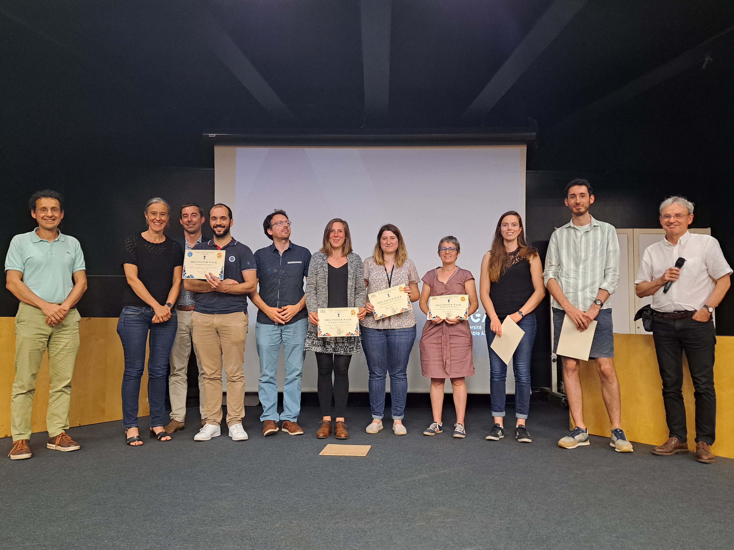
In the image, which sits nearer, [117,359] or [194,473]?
[194,473]

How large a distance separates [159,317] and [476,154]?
345cm

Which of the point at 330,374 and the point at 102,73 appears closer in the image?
the point at 330,374

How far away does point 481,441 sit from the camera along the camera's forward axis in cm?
342

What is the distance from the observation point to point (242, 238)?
5086 millimetres

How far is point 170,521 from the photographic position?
1.98m

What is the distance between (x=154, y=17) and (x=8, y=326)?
2.55 m

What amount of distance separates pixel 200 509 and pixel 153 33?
3.70 meters

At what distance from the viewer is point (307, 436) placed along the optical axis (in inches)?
140

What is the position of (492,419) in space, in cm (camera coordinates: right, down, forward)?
(109, 126, 424)

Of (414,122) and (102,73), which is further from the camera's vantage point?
(414,122)

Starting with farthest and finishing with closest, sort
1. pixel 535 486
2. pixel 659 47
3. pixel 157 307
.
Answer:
pixel 659 47 → pixel 157 307 → pixel 535 486

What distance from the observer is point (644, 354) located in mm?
3319

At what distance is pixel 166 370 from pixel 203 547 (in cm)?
205

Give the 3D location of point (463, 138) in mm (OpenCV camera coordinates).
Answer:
(979, -1394, 4995)

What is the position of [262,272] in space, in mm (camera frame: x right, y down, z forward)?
(-768, -21, 3623)

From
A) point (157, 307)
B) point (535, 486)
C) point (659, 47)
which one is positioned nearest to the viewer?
point (535, 486)

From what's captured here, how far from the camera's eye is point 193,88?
16.2ft

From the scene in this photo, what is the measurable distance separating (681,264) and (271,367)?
2.80 m

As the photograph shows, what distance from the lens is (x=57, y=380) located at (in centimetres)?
324

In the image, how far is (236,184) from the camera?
513 centimetres

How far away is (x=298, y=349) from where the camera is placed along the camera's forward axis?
360 centimetres

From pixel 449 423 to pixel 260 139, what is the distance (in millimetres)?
3327
